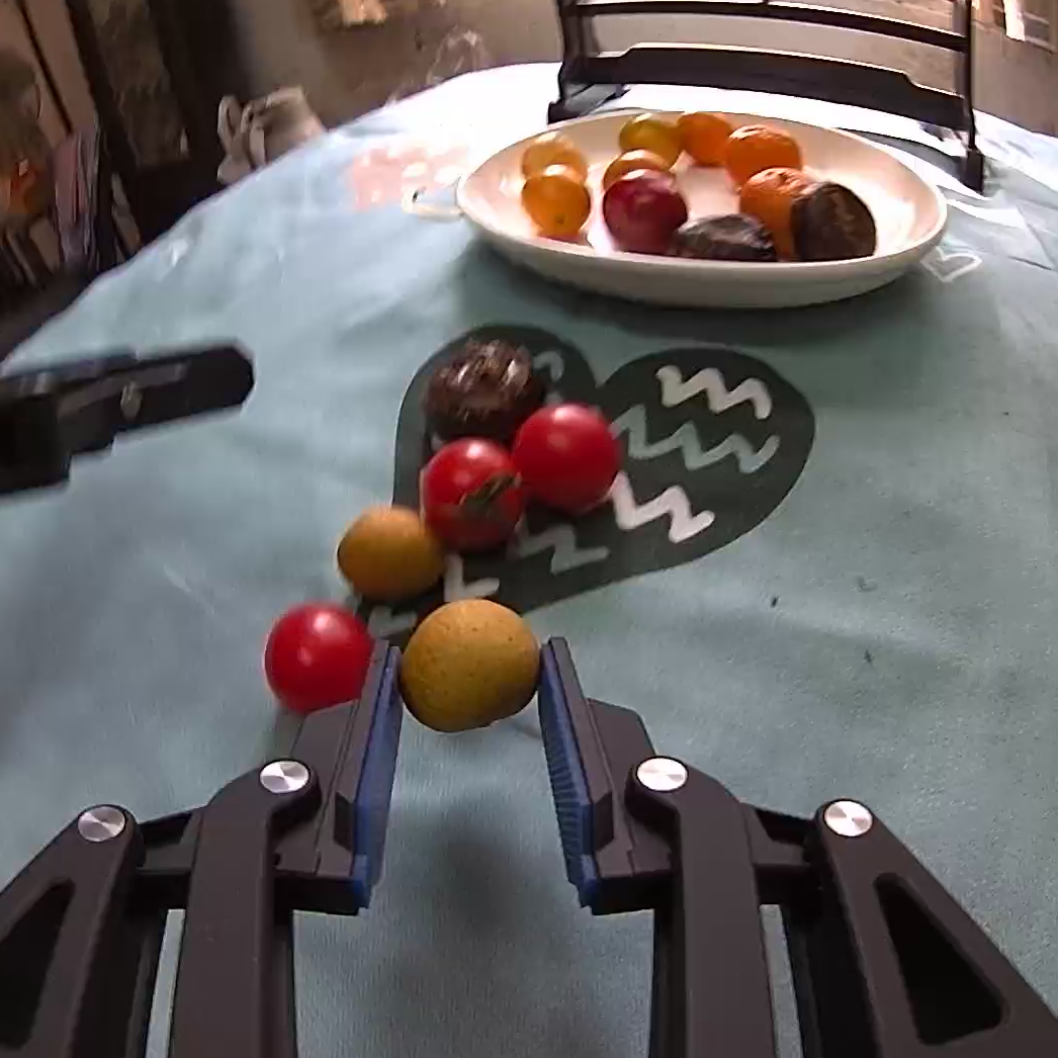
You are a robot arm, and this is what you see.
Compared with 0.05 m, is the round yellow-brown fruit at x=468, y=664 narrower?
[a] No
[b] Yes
b
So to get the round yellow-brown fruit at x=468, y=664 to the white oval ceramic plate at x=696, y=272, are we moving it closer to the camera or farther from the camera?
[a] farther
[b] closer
a
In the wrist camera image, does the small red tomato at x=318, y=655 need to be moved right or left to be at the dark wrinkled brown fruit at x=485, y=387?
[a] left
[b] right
b
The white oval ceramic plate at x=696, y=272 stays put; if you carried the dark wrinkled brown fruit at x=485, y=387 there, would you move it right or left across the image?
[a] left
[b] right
b
